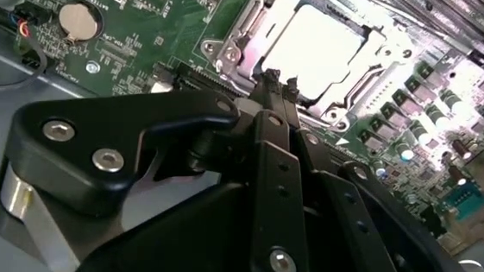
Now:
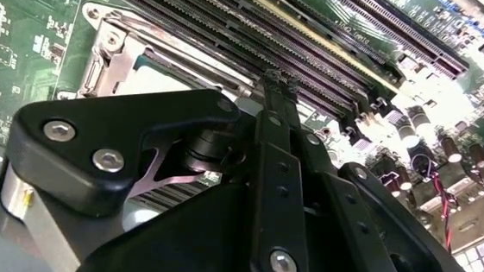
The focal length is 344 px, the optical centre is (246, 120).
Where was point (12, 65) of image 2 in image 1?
[164, 13]
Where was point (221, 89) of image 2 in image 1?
[370, 30]
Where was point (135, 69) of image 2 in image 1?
[296, 10]
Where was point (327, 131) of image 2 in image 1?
[453, 74]
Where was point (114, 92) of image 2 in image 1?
[267, 36]
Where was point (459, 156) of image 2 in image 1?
out of view
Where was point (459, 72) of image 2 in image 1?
out of view
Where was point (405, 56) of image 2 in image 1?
out of view
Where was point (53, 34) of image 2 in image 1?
out of view
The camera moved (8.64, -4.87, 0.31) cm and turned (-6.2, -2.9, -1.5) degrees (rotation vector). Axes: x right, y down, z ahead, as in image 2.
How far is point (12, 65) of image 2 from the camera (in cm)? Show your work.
In image 1: (164, 13)
Lens distortion: small
With the camera's turn undone = (164, 13) rotated by (6.2, 2.9, 1.5) degrees = (183, -30)
Parallax in x = 183 − 12 = 171 px
Pixels from centre = 183 − 246 = -63 px
Depth = (focal length × move right − pixels from centre × move ahead) / parallax = (344 × 8.64 − (-63) × 0.31) / 171 = (2972.16 − (-19.53)) / 171 = 2991.69 / 171 = 17.5 cm
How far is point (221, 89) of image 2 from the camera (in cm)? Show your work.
In image 1: (370, 30)
Lens distortion: small
With the camera's turn undone = (370, 30) rotated by (6.2, 2.9, 1.5) degrees = (398, -10)
Parallax in x = 398 − 221 = 177 px
Pixels from centre = 398 − 246 = 152 px
Depth = (focal length × move right − pixels from centre × move ahead) / parallax = (344 × 8.64 − 152 × 0.31) / 177 = (2972.16 − 47.12) / 177 = 2925.04 / 177 = 16.5 cm
